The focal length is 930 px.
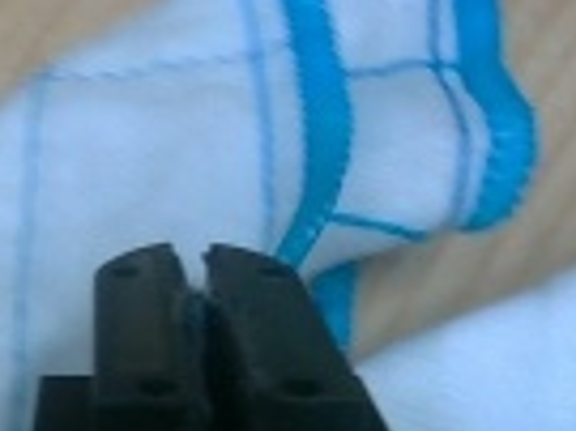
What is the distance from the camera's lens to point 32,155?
0.506 feet

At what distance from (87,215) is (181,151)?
2.0 cm

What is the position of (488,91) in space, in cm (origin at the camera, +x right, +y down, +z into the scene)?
(3.4, -2.1, 17.3)

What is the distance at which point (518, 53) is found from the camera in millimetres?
184

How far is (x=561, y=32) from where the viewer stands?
187 mm

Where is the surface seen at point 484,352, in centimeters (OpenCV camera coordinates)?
(2.5, 1.8, 12.9)

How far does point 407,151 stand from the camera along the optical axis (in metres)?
0.16

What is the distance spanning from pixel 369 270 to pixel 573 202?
3.8 centimetres

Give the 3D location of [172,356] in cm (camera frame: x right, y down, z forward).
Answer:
(-1.1, 1.3, 8.8)

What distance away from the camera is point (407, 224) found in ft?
0.51

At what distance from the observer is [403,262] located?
0.16 meters

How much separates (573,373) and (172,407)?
0.07 meters

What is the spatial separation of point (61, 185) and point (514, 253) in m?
0.08

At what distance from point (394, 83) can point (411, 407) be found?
67 mm

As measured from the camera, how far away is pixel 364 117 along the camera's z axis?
163 millimetres

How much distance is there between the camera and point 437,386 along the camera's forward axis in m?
0.12

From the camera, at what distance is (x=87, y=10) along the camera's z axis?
0.609 ft
